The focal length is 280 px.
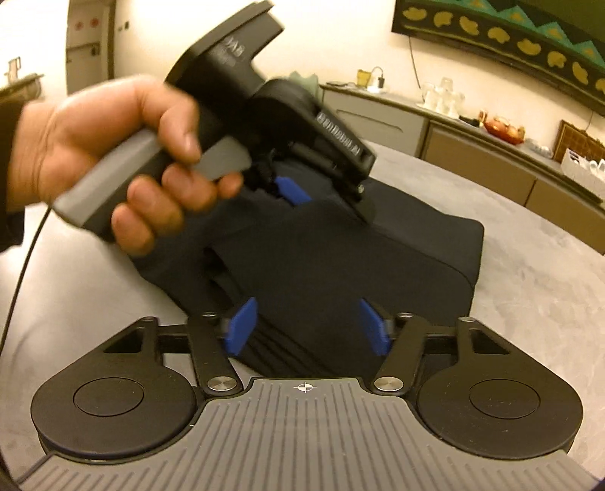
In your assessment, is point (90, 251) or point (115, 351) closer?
point (115, 351)

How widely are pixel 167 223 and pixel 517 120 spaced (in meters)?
1.710

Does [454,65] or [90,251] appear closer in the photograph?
[90,251]

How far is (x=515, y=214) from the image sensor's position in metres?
0.369

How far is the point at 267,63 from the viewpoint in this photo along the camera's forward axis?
1887 mm

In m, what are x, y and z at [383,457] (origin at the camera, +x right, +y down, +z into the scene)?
(0.014, 0.039, 0.040)

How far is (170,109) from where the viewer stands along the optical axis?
0.389ft

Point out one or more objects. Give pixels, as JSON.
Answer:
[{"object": "cable", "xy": [26, 264]}]

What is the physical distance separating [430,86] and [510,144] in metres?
0.495

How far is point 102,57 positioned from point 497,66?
522.7 centimetres

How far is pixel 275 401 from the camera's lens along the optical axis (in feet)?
0.183

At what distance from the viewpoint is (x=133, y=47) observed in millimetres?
2709

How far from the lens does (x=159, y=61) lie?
256.1 cm

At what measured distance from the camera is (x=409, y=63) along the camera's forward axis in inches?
52.96

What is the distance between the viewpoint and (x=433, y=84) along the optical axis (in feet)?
4.363

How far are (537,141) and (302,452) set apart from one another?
175.6cm

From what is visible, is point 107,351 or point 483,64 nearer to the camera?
point 107,351

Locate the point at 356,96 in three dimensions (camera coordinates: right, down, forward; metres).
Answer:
(0.250, -0.787, 1.339)
